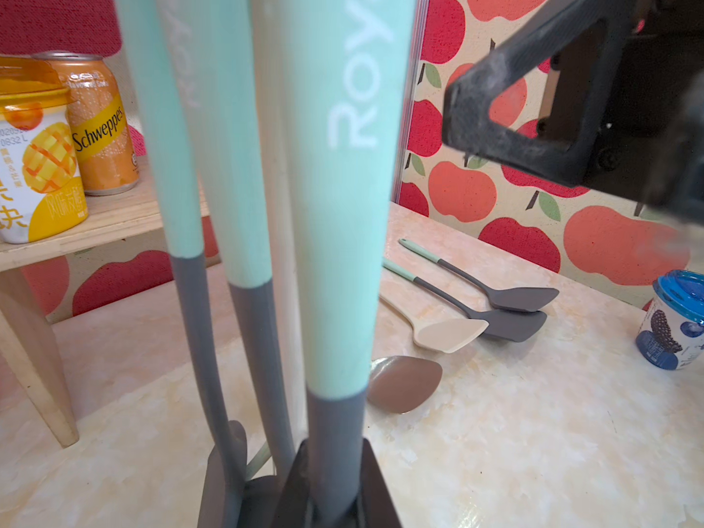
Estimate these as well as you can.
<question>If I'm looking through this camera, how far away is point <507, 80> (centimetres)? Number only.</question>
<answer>9.7</answer>
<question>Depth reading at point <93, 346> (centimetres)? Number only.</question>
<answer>43.6</answer>
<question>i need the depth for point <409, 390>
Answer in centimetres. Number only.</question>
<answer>38.3</answer>
